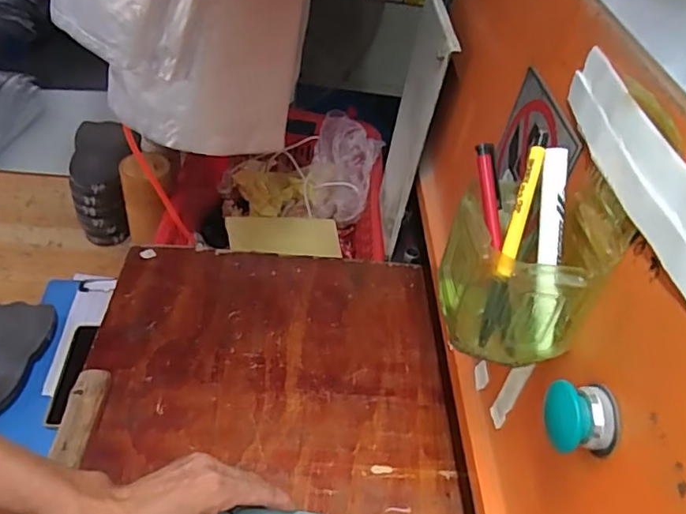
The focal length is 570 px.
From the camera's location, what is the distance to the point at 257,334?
2.195 ft

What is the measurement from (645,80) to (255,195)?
817mm

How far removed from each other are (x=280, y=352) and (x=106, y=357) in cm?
19.2

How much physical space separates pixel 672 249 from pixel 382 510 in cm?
38.6

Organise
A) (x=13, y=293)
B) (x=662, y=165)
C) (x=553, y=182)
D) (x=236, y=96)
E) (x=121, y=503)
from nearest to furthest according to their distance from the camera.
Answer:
(x=662, y=165), (x=553, y=182), (x=121, y=503), (x=236, y=96), (x=13, y=293)

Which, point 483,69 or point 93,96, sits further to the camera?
point 93,96

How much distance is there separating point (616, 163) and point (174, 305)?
517 mm

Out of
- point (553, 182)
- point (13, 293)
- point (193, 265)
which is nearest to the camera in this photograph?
point (553, 182)

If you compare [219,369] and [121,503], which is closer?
[121,503]

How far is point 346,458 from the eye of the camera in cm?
57.4

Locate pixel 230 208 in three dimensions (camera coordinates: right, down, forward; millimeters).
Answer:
(-214, -92, 1070)

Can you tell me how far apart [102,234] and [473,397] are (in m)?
0.76

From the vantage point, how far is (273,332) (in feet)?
2.21

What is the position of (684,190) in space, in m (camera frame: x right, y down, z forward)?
(0.157, -0.031, 0.268)

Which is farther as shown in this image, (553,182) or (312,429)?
(312,429)

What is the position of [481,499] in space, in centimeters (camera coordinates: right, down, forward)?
(10.8, 19.1, 45.4)

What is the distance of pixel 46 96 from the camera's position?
197.2 cm

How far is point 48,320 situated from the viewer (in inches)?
33.75

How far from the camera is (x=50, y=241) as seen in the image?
1.01 metres

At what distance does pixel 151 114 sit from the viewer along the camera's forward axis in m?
0.53

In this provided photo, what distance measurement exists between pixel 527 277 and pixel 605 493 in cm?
12.4

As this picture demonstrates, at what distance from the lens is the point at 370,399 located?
0.63 m

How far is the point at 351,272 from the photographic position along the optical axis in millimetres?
765
